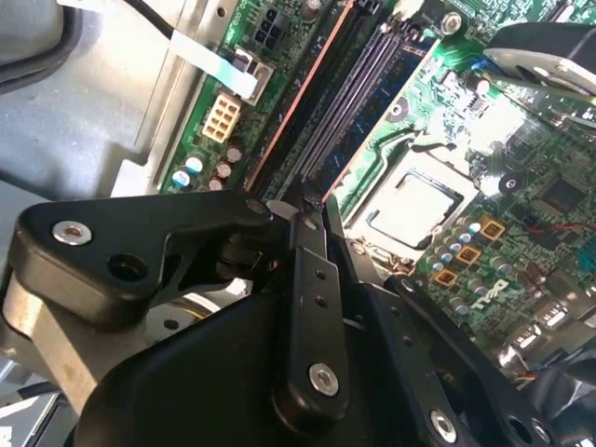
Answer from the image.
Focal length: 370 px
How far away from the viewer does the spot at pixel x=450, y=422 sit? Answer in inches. About 2.5 in
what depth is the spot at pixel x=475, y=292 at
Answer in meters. About 0.217 m
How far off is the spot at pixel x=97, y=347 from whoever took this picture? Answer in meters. About 0.063 m
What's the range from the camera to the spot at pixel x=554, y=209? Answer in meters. About 0.198 m
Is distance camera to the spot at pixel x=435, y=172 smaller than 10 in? Yes
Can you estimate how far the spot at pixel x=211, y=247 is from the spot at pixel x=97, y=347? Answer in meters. About 0.042 m
